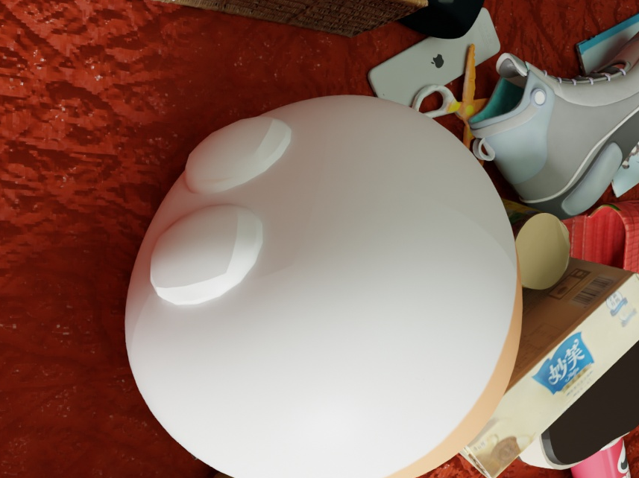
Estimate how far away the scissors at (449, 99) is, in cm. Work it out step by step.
Edges: (475, 48), (426, 115)
True span across the view ~ 7.8 cm
Apparent span = sqrt((475 - 426)**2 + (115 - 48)**2) = 83 px
Focal length ~ 680 px
Depth = focal length * true span / apparent span = 680 * 7.8 / 83 = 63.9 cm
